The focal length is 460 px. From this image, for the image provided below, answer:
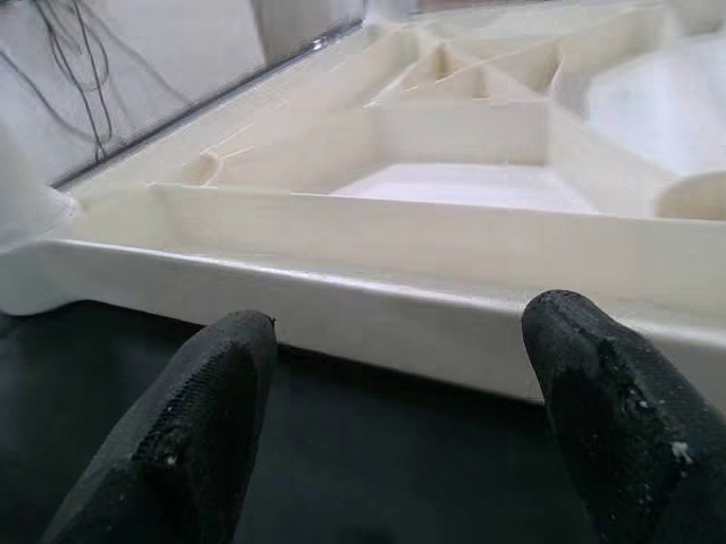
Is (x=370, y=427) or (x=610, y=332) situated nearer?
(x=610, y=332)

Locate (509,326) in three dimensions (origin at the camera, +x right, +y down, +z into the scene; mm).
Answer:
(34, 13, 106)

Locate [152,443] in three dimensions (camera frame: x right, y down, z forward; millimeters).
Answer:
(-28, 23, 60)

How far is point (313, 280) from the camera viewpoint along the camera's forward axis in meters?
0.13

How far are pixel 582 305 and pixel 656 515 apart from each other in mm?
35

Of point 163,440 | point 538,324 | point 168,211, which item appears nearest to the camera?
point 163,440

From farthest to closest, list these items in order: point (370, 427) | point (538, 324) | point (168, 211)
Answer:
point (168, 211) > point (370, 427) > point (538, 324)

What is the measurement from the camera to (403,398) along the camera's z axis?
13.6cm

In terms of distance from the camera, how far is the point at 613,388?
68 mm

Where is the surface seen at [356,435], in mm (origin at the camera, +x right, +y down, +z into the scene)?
(-2, 47, 130)

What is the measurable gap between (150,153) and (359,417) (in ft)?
0.60

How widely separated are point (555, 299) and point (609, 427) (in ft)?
0.09

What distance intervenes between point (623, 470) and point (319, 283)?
0.09 meters

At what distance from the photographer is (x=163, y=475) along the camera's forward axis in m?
0.06

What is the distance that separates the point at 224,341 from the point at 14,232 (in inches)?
7.12

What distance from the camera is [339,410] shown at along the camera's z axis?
0.450ft

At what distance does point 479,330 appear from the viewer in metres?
0.11

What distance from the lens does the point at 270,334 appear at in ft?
0.31

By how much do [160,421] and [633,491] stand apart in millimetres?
66

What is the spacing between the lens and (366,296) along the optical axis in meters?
0.12

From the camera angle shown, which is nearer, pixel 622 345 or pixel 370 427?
pixel 622 345

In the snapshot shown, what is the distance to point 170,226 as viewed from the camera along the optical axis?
224 millimetres
